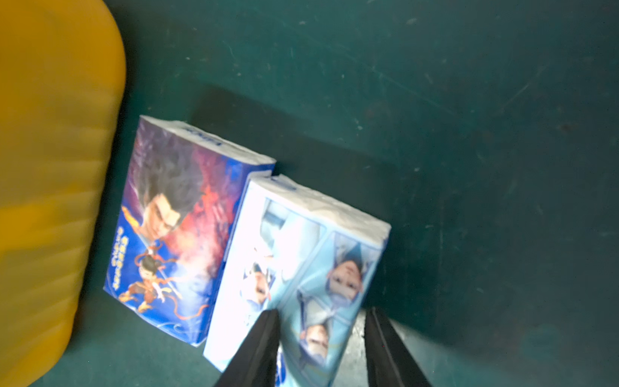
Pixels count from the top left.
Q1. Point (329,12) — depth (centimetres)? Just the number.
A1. 10.5

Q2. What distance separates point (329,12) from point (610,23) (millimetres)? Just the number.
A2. 96

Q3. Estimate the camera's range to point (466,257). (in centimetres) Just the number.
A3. 9.8

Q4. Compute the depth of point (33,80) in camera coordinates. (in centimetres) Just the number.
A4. 9.3

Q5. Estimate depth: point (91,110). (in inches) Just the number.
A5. 4.6

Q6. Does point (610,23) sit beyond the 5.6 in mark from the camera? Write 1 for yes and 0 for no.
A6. 0

